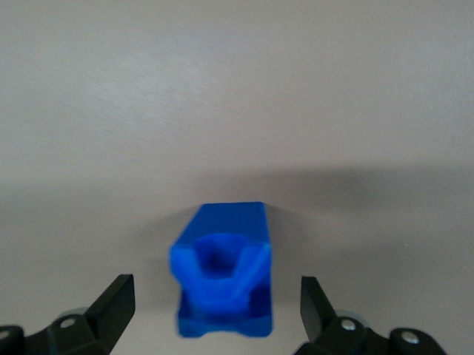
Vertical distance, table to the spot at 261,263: 8.5 centimetres
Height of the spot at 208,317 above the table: 8.6 centimetres
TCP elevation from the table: 5.6 centimetres
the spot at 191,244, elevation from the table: 7.7 centimetres
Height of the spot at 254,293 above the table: 8.0 centimetres
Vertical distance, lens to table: 20.1 centimetres
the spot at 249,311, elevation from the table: 8.3 centimetres
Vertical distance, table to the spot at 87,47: 0.0 centimetres
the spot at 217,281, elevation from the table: 8.7 centimetres
